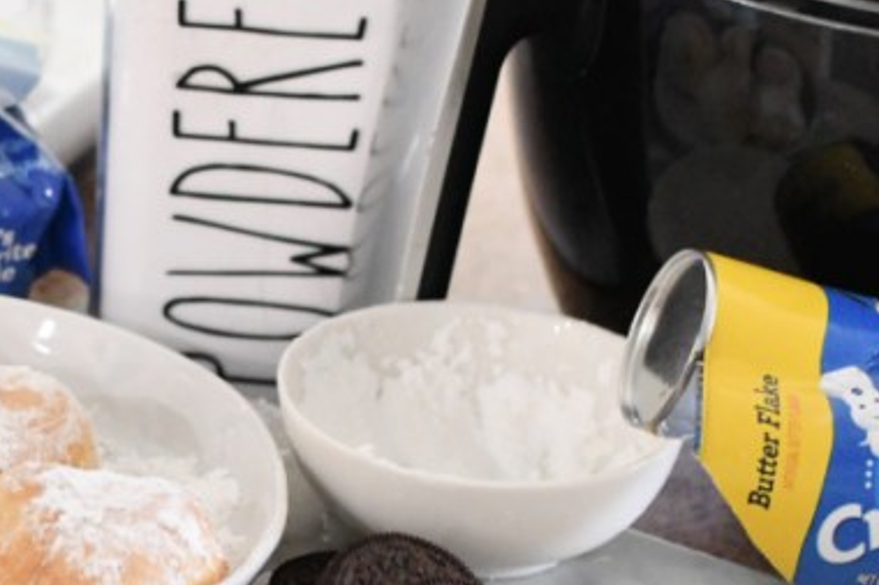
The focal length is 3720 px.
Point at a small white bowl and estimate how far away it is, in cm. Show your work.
Location: (468, 431)
Endpoints: (278, 378), (662, 484)
Apparent span = √((662 − 278)² + (484 − 378)²) = 398 px
True span ≈ 10.3 cm
Distance = focal length × true span / apparent span = 3720 × 10.3 / 398 = 96.3 cm
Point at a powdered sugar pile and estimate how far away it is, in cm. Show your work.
Location: (473, 405)
Endpoints: (301, 387), (653, 438)
Apparent span = √((653 − 301)² + (438 − 387)²) = 356 px
True span ≈ 9.2 cm
Distance = focal length × true span / apparent span = 3720 × 9.2 / 356 = 96.1 cm
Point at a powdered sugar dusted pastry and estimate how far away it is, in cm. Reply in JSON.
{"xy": [82, 553], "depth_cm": 85.5}
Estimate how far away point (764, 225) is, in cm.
93.5
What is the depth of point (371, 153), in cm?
99.1
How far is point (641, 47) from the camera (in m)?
0.937
